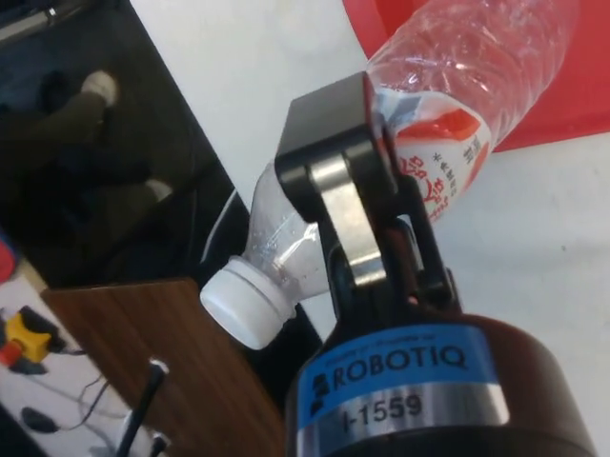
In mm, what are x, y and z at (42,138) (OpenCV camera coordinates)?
(-692, -263, 1532)

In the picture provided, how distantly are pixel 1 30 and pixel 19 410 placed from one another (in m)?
0.97

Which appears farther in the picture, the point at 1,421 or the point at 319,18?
the point at 1,421

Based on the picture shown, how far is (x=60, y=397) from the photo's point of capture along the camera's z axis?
1360mm

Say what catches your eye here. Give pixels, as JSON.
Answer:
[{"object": "white cap", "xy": [244, 303]}]

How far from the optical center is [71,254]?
5.459 ft

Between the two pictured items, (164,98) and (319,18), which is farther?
(164,98)

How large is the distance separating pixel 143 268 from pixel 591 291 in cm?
139.1

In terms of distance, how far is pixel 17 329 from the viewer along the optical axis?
3.617 ft

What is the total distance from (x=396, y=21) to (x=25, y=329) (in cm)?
98.1

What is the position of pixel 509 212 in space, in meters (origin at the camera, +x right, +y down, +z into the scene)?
(0.162, -0.021, 0.466)

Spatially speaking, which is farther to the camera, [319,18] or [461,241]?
[461,241]

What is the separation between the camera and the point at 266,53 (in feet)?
1.56

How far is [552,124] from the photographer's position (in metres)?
0.40

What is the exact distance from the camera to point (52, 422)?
1.48 meters

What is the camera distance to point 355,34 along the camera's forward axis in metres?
0.43

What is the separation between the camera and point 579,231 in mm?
449

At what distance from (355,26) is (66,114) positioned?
1.41 m
